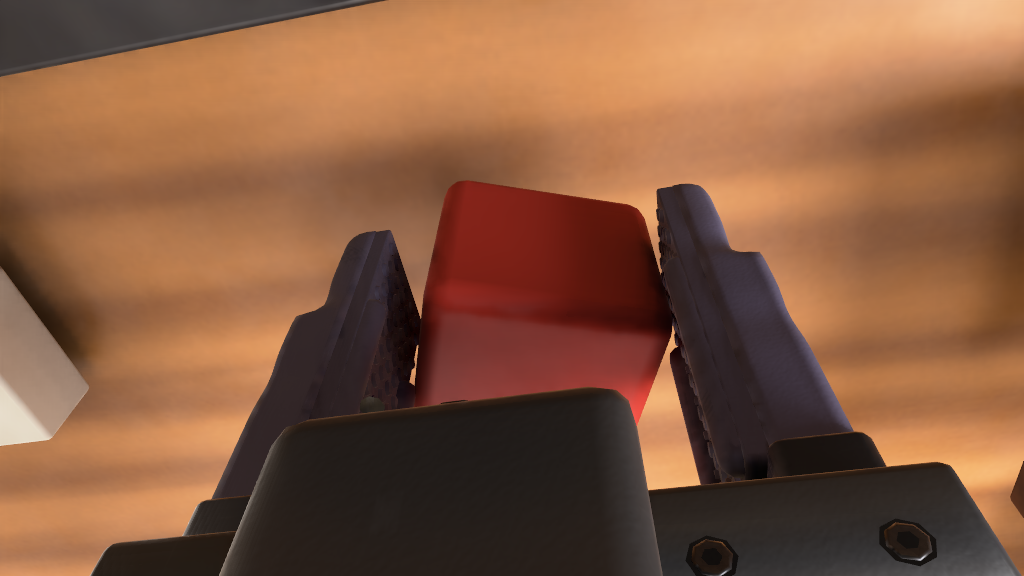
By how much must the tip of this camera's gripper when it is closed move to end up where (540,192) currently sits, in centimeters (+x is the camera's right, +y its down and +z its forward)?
(0.3, -1.7, 0.6)

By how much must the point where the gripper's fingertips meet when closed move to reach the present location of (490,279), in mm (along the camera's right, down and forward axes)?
(-9, 5, -27)

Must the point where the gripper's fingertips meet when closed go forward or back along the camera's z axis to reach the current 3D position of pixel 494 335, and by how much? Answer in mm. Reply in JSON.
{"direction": "back", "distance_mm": 27}

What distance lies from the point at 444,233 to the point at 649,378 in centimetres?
5.2

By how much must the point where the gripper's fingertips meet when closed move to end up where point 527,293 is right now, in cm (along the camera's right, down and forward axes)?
(-0.1, 0.8, -2.9)

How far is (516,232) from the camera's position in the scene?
14.7cm

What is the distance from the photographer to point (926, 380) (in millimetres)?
261

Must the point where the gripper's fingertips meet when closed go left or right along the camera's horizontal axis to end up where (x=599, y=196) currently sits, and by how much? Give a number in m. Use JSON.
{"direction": "right", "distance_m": 0.024}

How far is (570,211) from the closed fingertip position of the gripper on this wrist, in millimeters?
15

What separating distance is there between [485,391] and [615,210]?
0.06m

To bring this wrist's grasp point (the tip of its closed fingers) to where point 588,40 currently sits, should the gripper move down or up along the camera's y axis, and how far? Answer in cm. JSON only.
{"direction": "up", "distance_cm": 6.3}

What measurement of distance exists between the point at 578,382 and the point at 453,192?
5.4 cm

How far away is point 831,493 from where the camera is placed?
68mm

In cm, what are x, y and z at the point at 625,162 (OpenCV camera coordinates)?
(3.5, -3.9, 21.1)

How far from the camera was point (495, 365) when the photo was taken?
0.445 ft

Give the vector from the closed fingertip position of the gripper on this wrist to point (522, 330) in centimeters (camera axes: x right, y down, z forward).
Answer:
(-0.2, 1.5, -2.8)

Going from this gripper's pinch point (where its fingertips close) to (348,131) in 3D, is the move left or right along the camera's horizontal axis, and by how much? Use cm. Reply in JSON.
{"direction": "left", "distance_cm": 5.4}

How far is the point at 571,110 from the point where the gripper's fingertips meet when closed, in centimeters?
6.5

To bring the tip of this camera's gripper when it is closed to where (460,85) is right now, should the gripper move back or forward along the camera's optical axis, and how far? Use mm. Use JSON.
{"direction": "forward", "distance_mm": 40}

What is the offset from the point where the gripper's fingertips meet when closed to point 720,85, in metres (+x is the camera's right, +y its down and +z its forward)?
(0.056, -0.052, 0.039)
